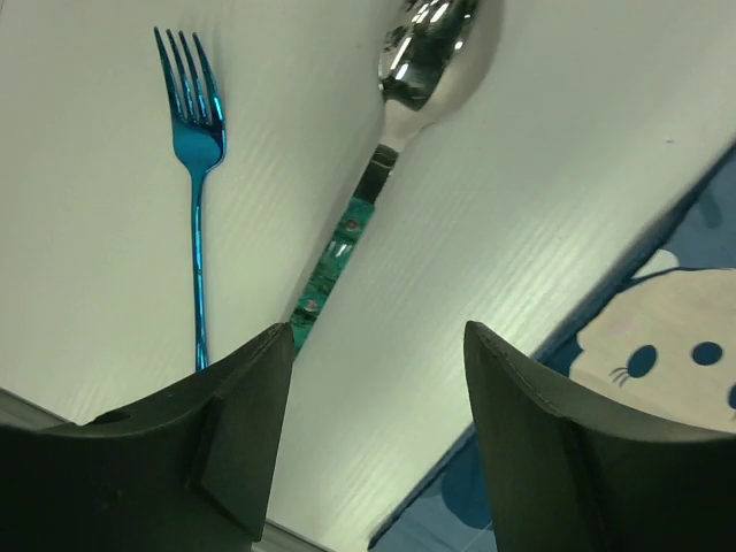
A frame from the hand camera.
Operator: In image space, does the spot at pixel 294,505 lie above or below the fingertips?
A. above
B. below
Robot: B
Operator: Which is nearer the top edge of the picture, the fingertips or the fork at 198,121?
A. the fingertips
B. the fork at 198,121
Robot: B
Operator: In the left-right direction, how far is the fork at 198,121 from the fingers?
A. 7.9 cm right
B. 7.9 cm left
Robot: B
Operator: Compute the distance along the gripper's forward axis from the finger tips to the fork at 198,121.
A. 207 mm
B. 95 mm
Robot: B
